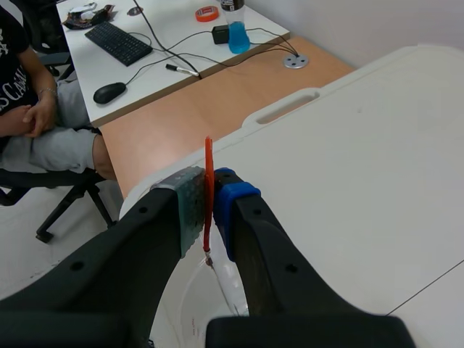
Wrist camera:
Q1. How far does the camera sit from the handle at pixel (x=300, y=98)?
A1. The camera is 0.427 m from the handle at pixel (x=300, y=98).

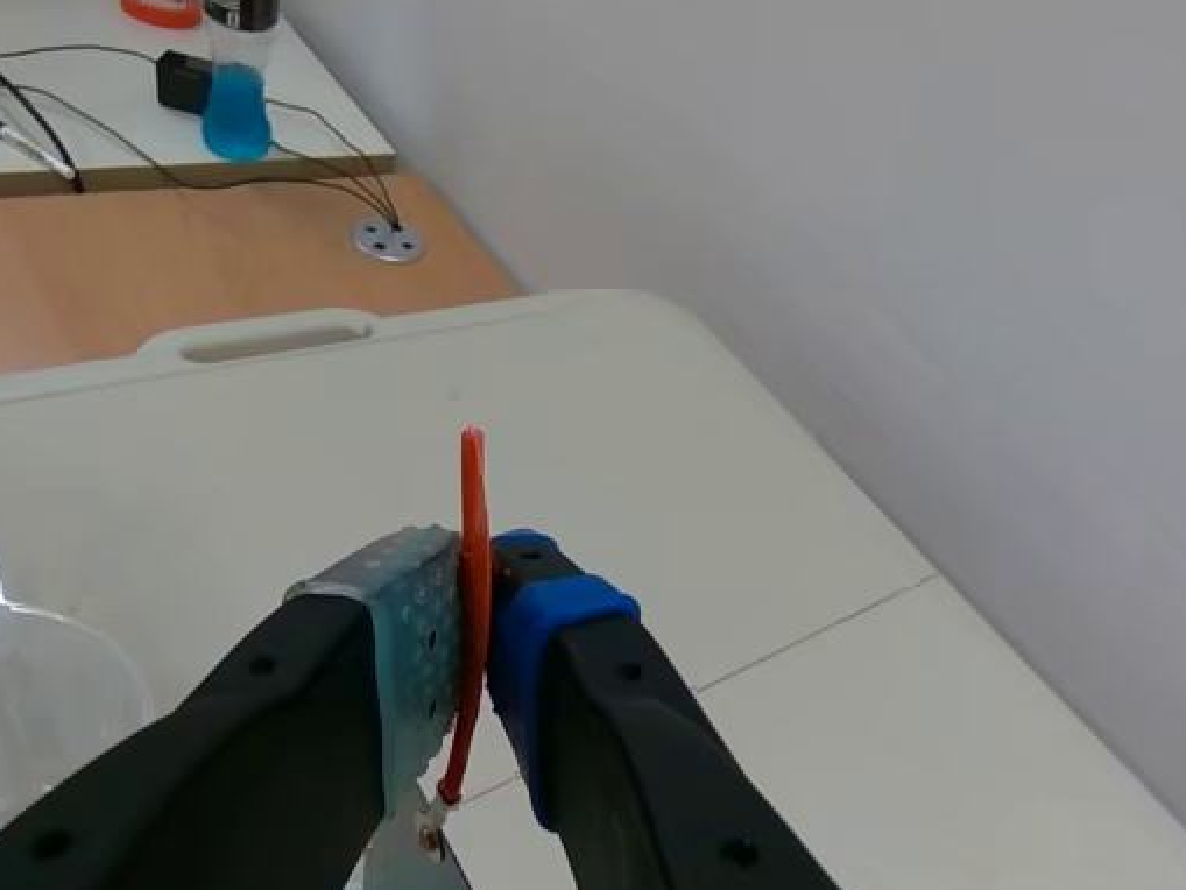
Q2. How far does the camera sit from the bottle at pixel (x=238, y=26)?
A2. The camera is 0.849 m from the bottle at pixel (x=238, y=26).

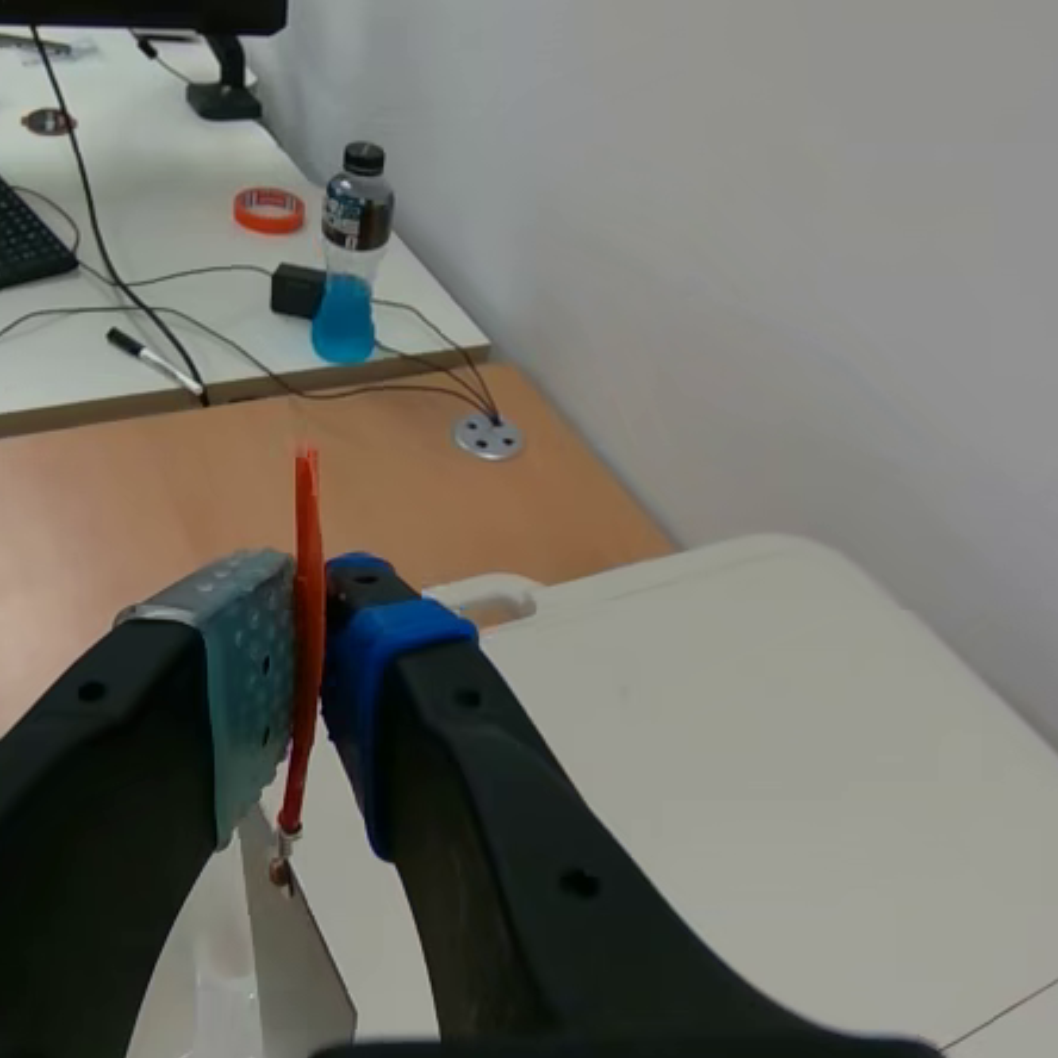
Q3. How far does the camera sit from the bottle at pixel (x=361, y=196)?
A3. The camera is 0.882 m from the bottle at pixel (x=361, y=196).

